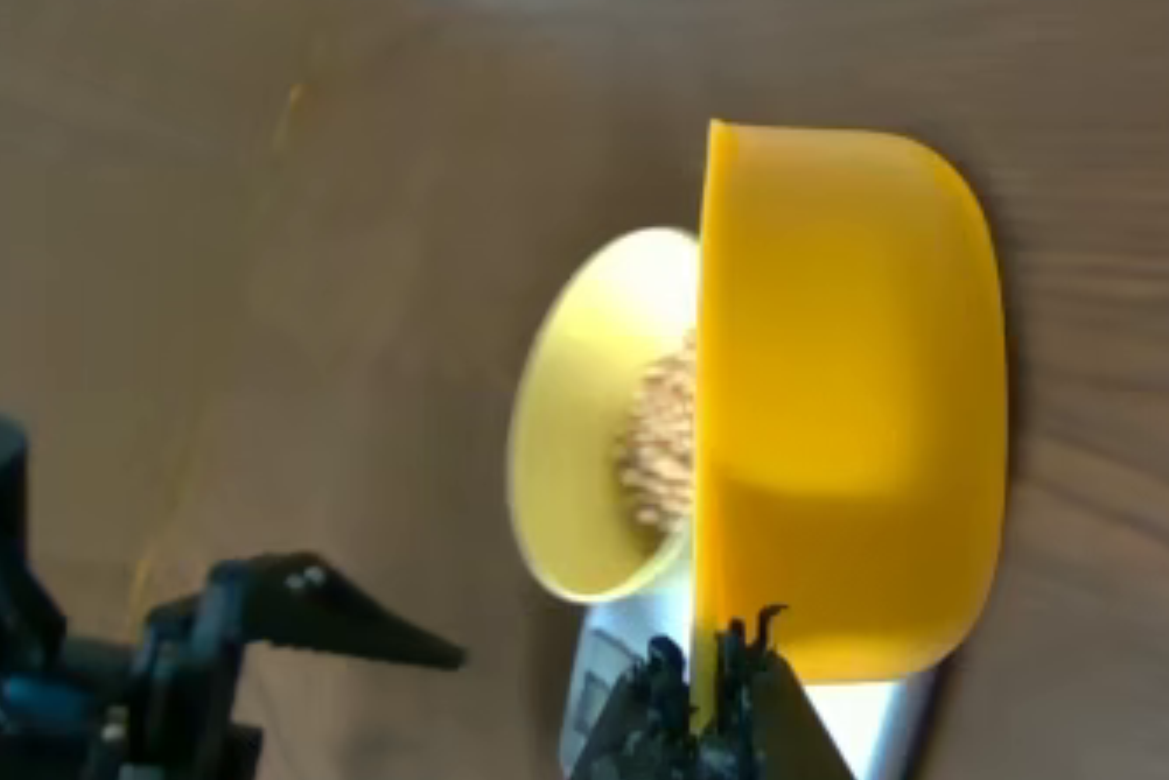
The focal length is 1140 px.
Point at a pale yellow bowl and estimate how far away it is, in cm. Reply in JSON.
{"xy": [624, 316], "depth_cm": 40.0}
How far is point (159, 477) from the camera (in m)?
1.014
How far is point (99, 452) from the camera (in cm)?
98.6
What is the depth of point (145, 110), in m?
0.974
